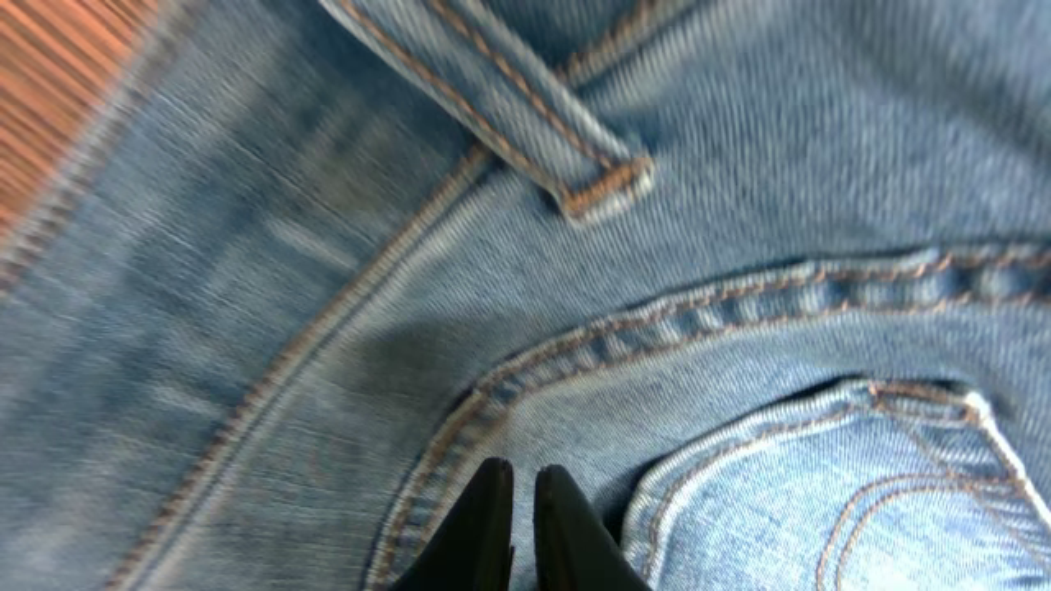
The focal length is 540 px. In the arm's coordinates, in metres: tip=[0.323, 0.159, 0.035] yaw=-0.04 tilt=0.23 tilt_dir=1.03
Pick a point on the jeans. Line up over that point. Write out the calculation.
Jeans: pixel (680, 345)
Going straight down, the gripper lands at: (505, 391)
Error right in the image: about 0.044 m
Error up in the image: about 0.013 m
Image right, in the arm's axes = (cos(yaw), sin(yaw)) = (cos(-0.04), sin(-0.04)) = (0.999, -0.040)
Image up, in the arm's axes = (-sin(yaw), cos(yaw)) = (0.040, 0.999)
Move = error right * image right + error up * image up = 0.044 * (0.999, -0.040) + 0.013 * (0.040, 0.999) = (0.044, 0.011) m
Target = tip + move = (0.323, 0.159) + (0.044, 0.011) = (0.367, 0.170) m
Distance to move = sqrt(0.044^2 + 0.011^2) = 0.045 m
Lined up before the move (within 0.02 m)? 0.045 >= 0.02, so no
